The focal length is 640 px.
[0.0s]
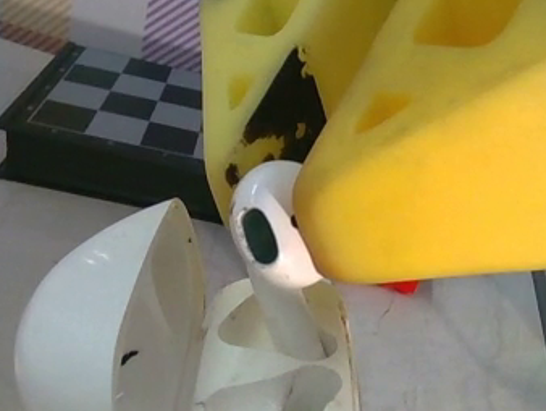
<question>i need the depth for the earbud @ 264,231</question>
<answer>0.074 meters.</answer>
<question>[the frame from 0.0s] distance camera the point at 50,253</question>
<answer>0.405 meters.</answer>
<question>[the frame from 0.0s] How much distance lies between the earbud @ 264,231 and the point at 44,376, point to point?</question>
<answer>0.028 meters.</answer>
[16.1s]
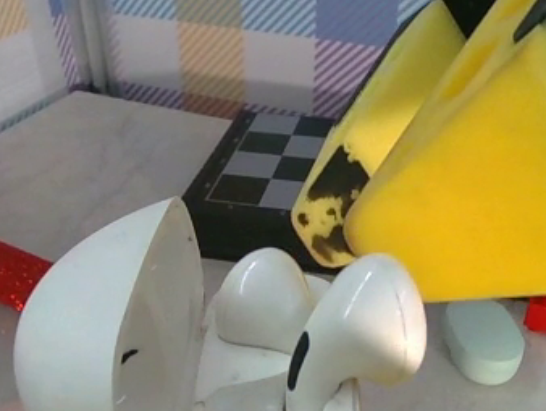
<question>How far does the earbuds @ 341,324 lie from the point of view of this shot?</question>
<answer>0.066 meters.</answer>
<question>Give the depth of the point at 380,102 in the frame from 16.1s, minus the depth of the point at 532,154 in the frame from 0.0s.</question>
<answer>0.074 meters.</answer>
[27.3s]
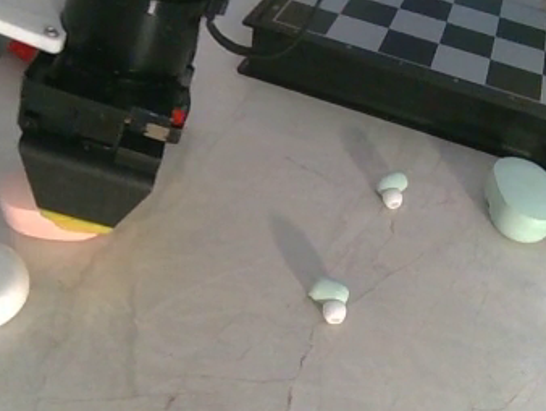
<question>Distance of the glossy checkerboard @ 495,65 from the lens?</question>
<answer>0.471 meters.</answer>
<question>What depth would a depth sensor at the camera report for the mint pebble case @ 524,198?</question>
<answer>0.388 meters.</answer>
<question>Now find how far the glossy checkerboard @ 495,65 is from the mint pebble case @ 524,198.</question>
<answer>0.130 meters.</answer>
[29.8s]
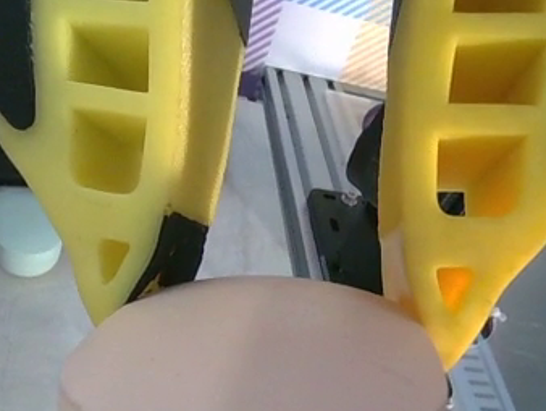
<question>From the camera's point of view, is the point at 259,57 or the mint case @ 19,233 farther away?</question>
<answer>The point at 259,57.</answer>
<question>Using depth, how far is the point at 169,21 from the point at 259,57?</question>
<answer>0.626 meters.</answer>
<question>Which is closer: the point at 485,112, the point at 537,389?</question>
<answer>The point at 485,112.</answer>
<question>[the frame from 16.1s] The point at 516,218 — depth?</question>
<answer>0.078 meters.</answer>
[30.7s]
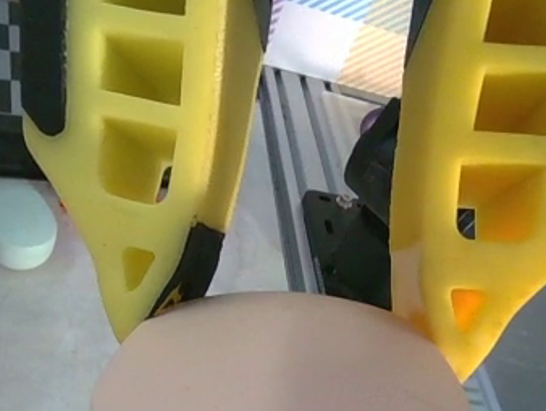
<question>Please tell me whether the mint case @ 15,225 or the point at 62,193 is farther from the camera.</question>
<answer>The mint case @ 15,225.</answer>
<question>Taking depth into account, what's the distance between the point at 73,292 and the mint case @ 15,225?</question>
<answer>0.052 meters.</answer>
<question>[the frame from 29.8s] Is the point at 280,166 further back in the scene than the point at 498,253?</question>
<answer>Yes.</answer>
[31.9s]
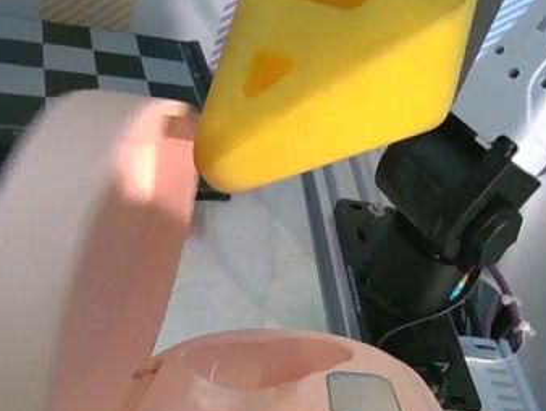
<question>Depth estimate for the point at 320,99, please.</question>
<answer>0.073 meters.</answer>
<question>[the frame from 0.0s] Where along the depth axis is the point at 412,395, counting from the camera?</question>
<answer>0.373 meters.</answer>
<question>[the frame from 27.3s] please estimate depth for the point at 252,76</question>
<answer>0.489 meters.</answer>
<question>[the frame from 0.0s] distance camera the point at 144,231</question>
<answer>0.075 meters.</answer>
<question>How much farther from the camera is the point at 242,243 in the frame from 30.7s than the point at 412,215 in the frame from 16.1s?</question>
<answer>0.383 meters.</answer>
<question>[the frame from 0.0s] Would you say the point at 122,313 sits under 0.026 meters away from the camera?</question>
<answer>No.</answer>
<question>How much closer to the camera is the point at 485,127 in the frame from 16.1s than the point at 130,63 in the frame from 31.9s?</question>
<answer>0.456 meters.</answer>
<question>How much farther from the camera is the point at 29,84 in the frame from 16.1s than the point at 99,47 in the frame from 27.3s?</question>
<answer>0.483 meters.</answer>
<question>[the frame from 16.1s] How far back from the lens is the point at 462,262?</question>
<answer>0.084 meters.</answer>
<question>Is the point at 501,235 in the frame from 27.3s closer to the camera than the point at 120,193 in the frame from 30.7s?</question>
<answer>No.</answer>
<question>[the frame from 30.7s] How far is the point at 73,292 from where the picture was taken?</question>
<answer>0.382 meters.</answer>
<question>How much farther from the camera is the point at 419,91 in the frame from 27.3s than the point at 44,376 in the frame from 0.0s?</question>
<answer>0.390 meters.</answer>
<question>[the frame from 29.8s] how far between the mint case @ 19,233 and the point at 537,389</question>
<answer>0.364 meters.</answer>
